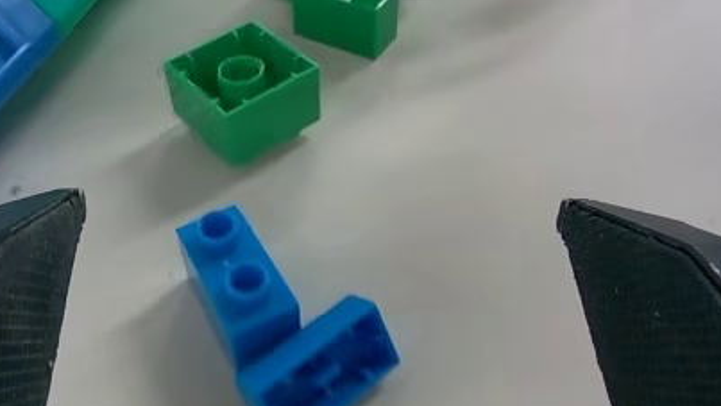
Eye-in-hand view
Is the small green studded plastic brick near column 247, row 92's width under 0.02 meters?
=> nope
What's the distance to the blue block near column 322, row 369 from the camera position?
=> It's about 13.9 centimeters away.
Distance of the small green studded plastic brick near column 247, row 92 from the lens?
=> I'd say 19.1 centimeters.
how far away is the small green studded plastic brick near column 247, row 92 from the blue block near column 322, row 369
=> Approximately 8.2 centimeters.
